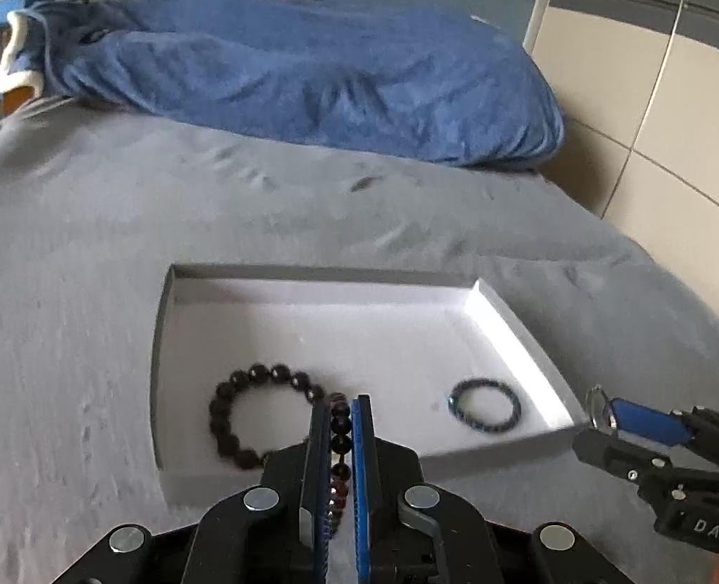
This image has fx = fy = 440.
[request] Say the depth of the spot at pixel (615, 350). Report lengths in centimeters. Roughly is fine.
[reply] 45 cm.
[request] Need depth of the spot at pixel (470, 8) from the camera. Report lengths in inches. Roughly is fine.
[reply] 63 in.
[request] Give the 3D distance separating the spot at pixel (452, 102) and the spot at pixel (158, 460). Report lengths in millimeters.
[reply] 1000 mm.
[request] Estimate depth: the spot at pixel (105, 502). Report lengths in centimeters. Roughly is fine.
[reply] 18 cm.
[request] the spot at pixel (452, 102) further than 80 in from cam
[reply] No.
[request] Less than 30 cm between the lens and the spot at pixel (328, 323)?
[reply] No.
